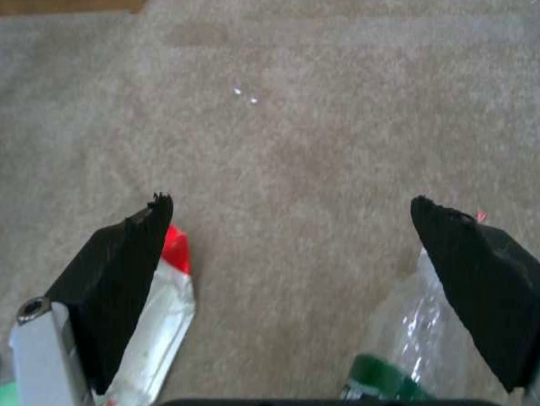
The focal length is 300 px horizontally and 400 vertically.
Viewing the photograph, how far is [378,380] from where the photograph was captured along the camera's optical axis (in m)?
0.162

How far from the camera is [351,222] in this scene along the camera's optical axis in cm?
27.3

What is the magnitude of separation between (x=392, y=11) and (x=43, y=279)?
49.1 cm

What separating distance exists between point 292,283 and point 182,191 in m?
0.149

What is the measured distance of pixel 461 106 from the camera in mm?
313

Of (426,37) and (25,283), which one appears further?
(426,37)

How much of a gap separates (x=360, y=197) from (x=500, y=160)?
0.132 metres

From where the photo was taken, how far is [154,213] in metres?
0.109

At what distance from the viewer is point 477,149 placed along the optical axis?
28.5 cm

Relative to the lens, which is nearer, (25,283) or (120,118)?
(25,283)

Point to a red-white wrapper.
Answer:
(161,329)

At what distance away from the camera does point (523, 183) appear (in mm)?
261

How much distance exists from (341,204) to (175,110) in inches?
9.53

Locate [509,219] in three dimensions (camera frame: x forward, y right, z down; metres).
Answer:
(0.248, 0.202, 0.010)

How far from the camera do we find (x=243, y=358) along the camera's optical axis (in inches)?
9.23

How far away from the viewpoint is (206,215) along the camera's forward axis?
0.306 metres

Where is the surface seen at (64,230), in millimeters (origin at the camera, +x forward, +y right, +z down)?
(331, -232, 23)

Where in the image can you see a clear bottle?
[403, 334]

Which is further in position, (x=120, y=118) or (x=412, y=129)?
(x=120, y=118)
